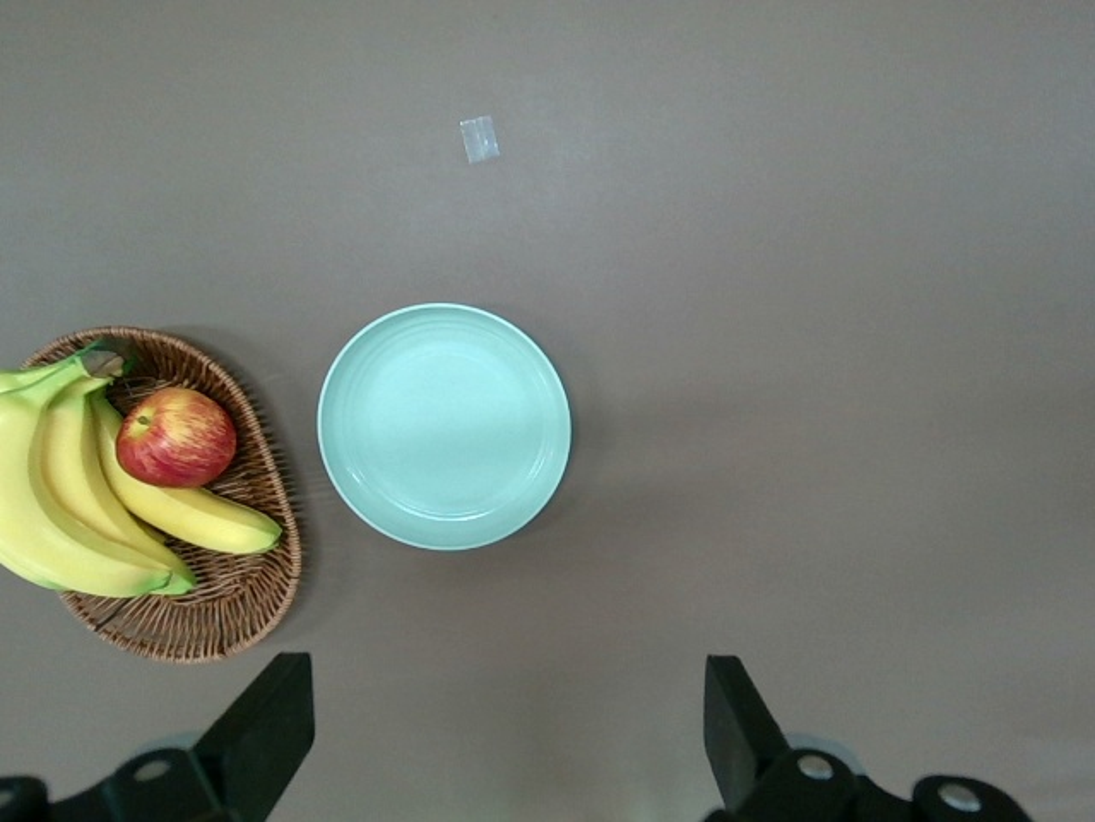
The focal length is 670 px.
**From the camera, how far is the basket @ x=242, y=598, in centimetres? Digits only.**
55.7

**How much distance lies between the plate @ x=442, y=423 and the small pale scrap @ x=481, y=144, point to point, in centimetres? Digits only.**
21.7

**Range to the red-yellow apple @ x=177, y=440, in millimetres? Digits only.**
465

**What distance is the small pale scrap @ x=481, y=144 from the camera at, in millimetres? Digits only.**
498

